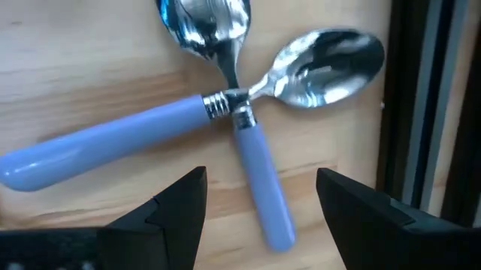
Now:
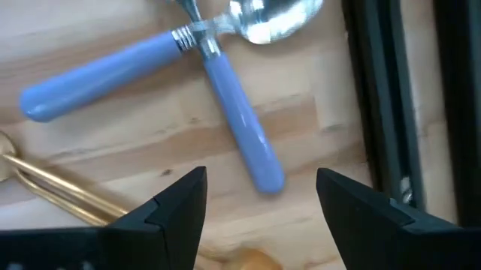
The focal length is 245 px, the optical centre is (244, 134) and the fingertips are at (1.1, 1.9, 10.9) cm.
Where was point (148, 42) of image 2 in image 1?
[173, 106]
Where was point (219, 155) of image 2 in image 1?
[235, 215]
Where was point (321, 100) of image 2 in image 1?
[343, 166]
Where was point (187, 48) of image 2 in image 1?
[218, 114]
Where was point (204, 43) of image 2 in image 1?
[237, 109]
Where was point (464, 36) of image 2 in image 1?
out of view
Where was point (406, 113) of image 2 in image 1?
[427, 179]
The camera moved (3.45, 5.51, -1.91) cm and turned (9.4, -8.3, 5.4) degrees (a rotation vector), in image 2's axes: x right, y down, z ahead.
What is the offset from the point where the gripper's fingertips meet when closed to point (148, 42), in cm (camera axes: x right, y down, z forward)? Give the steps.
Match in image 1: (173, 106)
Lens distortion: small
With the camera's turn undone = (173, 106) rotated by (-9.4, 8.3, -5.4) degrees = (210, 152)
Parallax in y = 152 - 42 = 110 px
Pixels from centre = 152 - 134 = 18 px
Depth = (focal length · move down - pixels from centre · move ahead) / parallax = (245 · 5.51 - 18 · (-1.91)) / 110 = (1349.95 - (-34.38)) / 110 = 1384.33 / 110 = 12.6 cm
Right of the camera = (x - centre x) · depth / focal length = (148 - 244) · 12.6 / 245 = -4.9 cm
Down from the camera = (y - centre y) · depth / focal length = (42 - 134) · 12.6 / 245 = -4.7 cm
Offset = (right, down, depth) - fingertips = (-4.9, -4.7, 12.6) - (1.1, 1.9, 10.9) = (-6.0, -6.6, 1.7) cm
Between the fingers? no
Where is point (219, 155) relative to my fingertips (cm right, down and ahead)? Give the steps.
Match in image 1: (235, 215)
Lens distortion: small
With the camera's turn undone = (235, 215) rotated by (-9.4, 8.3, -5.4) degrees = (282, 262)
Parallax in y = 262 - 155 = 107 px
Pixels from centre = 262 - 134 = 128 px
Depth = (focal length · move down - pixels from centre · move ahead) / parallax = (245 · 5.51 - 128 · (-1.91)) / 107 = (1349.95 - (-244.48)) / 107 = 1594.43 / 107 = 14.9 cm
Right of the camera = (x - centre x) · depth / focal length = (219 - 244) · 14.9 / 245 = -1.5 cm
Down from the camera = (y - centre y) · depth / focal length = (155 - 134) · 14.9 / 245 = 1.3 cm
Offset = (right, down, depth) - fingertips = (-1.5, 1.3, 14.9) - (1.1, 1.9, 10.9) = (-2.6, -0.6, 4.0) cm
Between the fingers? no
